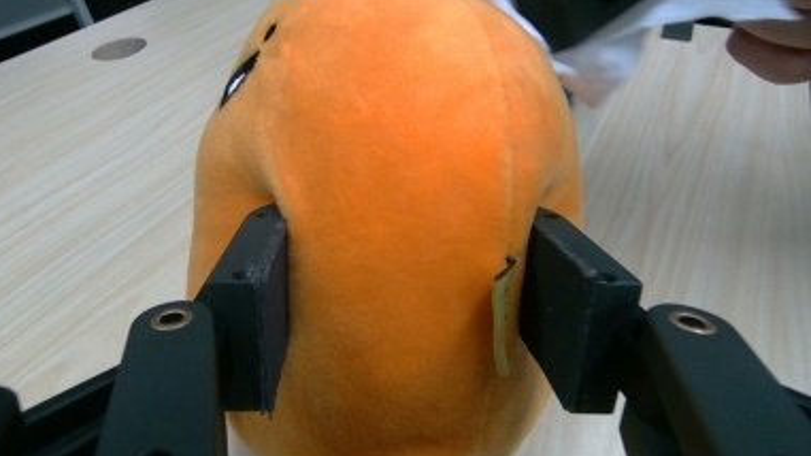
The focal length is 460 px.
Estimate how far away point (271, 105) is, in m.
0.089
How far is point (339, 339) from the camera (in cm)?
8.4
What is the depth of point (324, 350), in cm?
8.5
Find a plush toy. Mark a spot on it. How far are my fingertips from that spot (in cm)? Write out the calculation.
Where the fingertips would meet: at (398, 235), depth ≈ 11.4 cm
Plush toy: at (388, 126), depth ≈ 8.1 cm
Forward = object depth - fingertip depth = 8.1 - 11.4 = -3.3 cm
Right of the fingertips ≈ -0.5 cm
Down from the fingertips ≈ -2.1 cm
Straight-line distance = √(forward² + right² + down²) = √((-3.3)² + (-0.5)² + (-2.1)²) = 3.9 cm
